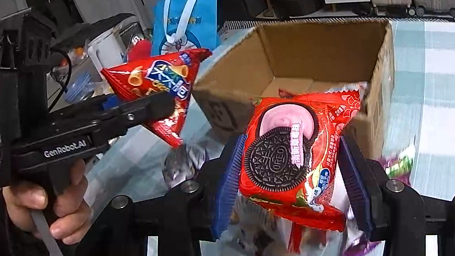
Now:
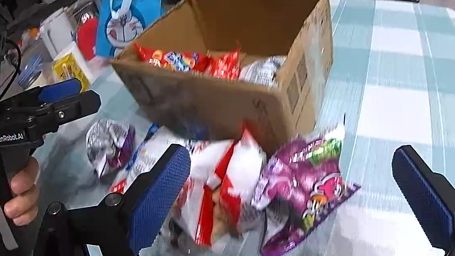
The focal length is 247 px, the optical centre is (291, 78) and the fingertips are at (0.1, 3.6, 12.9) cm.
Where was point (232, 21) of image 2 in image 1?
[302, 50]
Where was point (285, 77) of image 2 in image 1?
[371, 105]
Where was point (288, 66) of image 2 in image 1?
[372, 95]
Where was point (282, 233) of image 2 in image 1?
[361, 239]
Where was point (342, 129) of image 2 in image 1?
[412, 148]
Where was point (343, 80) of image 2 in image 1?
[404, 101]
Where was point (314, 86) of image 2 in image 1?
[384, 110]
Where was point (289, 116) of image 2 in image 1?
[373, 138]
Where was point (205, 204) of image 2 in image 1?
[296, 217]
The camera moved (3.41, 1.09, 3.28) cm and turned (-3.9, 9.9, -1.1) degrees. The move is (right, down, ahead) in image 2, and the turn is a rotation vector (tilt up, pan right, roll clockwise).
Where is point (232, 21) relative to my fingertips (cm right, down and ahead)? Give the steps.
Match in image 1: (302, 50)
Lens distortion: small
Corrected for the turn = (302, 50) rotated by (3.9, -9.9, 1.1) degrees = (260, 32)
Shift in x = 260 - 232 = 28 px
Pixels from centre = 260 - 291 = -31 px
Depth = (focal length * move right - pixels from centre * move ahead) / shift = (247 * 3.41 - (-31) * 3.28) / 28 = (842.27 - (-101.68)) / 28 = 943.95 / 28 = 33.7 cm
Right of the camera ~ -8.3 cm
Down from the camera ~ -8.1 cm
Offset = (right, down, depth) - fingertips = (-8.3, -8.1, 33.7) - (0.1, 3.6, 12.9) = (-8.4, -11.7, 20.8) cm
Between the fingers? no
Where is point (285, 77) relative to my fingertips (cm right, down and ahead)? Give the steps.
Match in image 1: (371, 105)
Lens distortion: too large to triangulate
Depth by eye ~ 16.1 cm
Right of the camera = (x - centre x) * depth / focal length = (285 - 291) * 16.1 / 247 = -0.4 cm
Down from the camera = (y - centre y) * depth / focal length = (77 - 78) * 16.1 / 247 = -0.1 cm
Offset = (right, down, depth) - fingertips = (-0.4, -0.1, 16.1) - (0.1, 3.6, 12.9) = (-0.5, -3.7, 3.2) cm
Between the fingers? no
